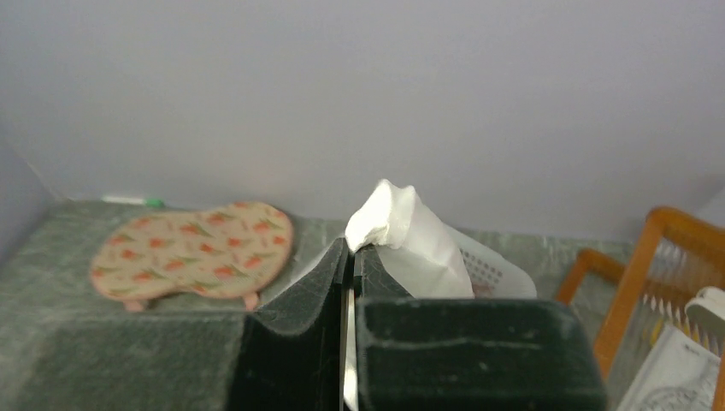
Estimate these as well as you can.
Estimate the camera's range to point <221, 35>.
It's about 48.0 cm away.

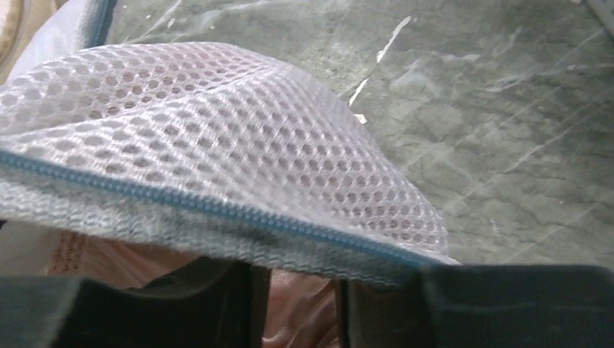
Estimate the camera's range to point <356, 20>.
It's about 19.6 cm away.

